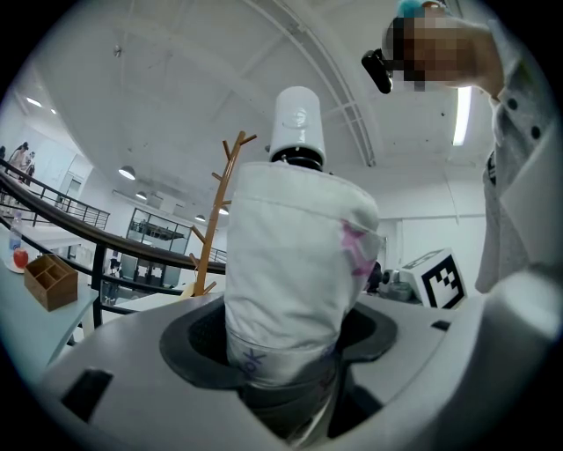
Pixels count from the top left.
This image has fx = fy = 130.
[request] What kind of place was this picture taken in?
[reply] It was taken indoors, in a bright, open room with a high white ceiling and railings.
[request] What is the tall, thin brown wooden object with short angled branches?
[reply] A coat rack
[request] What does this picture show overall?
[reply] A fisheye view shows a white fabric-covered device with a white cylindrical top in the middle of a large indoor space, with a person's raised hand at the upper right and a table holding a brown box on the left.
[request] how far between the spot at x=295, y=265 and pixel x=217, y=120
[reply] About 3.34 m.
